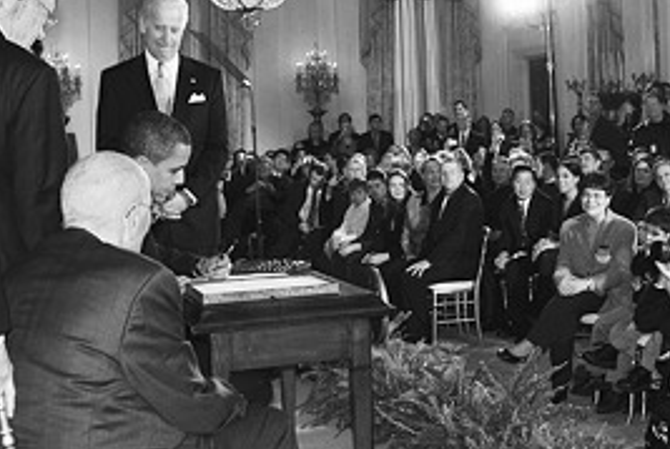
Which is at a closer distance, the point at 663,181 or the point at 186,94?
the point at 186,94

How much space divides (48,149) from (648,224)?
14.1ft

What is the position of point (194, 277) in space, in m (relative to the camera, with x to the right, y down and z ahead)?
(-0.48, 0.18, 4.31)

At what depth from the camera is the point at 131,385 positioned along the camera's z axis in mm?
2536

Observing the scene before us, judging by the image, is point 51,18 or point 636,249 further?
point 636,249

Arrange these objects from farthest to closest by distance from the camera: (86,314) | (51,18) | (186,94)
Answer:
(186,94), (51,18), (86,314)

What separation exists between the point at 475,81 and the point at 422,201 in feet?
25.5

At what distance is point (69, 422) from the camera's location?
8.29ft

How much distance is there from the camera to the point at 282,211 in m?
12.4

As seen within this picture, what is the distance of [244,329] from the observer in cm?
368

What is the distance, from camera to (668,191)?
7.83 metres

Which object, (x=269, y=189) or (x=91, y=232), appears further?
(x=269, y=189)

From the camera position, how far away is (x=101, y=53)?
617 inches

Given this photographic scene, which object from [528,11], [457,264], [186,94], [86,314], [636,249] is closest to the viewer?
[86,314]

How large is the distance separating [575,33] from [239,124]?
178 inches

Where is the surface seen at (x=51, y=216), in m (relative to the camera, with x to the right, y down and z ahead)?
(-0.66, -0.02, 2.96)

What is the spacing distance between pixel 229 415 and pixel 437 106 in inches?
582

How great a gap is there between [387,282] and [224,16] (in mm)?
7644

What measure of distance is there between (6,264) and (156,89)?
1.59 m

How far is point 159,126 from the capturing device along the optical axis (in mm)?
3516

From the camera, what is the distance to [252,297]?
381 cm

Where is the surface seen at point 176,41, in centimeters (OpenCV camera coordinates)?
(-52, -60, 405)

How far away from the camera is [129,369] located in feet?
8.27
